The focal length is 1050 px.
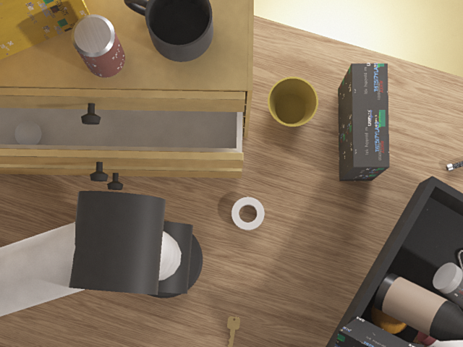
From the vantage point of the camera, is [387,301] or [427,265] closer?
[387,301]

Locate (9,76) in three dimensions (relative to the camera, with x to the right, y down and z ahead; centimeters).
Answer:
(-29.7, -13.1, 140.3)

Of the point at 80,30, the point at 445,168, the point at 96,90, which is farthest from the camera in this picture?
the point at 445,168

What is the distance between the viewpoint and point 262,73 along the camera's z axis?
1.847 metres

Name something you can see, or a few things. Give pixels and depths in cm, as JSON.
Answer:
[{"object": "can", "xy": [98, 45], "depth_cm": 127.1}, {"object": "key", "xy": [233, 327], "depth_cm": 179.5}]

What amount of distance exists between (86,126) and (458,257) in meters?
0.680

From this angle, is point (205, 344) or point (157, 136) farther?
point (205, 344)

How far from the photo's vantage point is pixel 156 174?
5.853ft

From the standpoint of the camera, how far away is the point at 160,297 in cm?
177.2

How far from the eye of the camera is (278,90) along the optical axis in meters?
1.798

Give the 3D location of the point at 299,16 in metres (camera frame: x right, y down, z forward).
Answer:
(0.168, -0.386, 2.575)

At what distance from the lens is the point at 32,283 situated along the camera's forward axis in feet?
3.876

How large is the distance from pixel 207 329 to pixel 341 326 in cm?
23.1

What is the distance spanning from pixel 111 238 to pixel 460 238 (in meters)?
0.859

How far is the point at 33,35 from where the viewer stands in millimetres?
1367

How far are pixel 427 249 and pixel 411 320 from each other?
0.190 metres

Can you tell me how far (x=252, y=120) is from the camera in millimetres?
1838

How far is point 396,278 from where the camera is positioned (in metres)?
1.690
